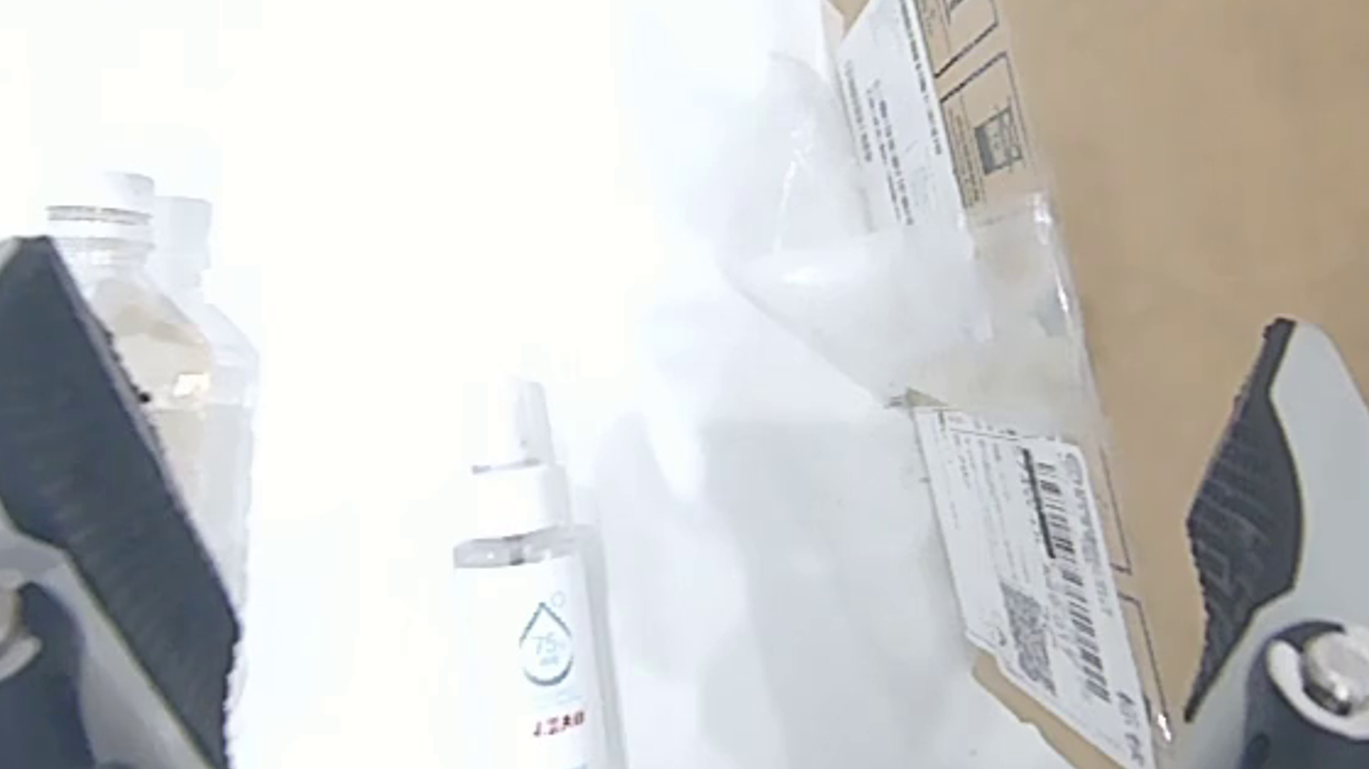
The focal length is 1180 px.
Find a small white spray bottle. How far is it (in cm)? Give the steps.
Pixel: (530, 618)
Opposite edges: (458, 636), (599, 615)
Span in pixels = √((599 - 458)² + (636 - 615)²) = 143 px
Actual span ≈ 4.1 cm
Depth = focal length · actual span / span in pixels = 1180 · 4.1 / 143 = 33.8 cm
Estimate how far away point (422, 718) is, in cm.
37.1
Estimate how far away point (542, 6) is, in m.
0.39
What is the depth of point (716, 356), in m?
0.38
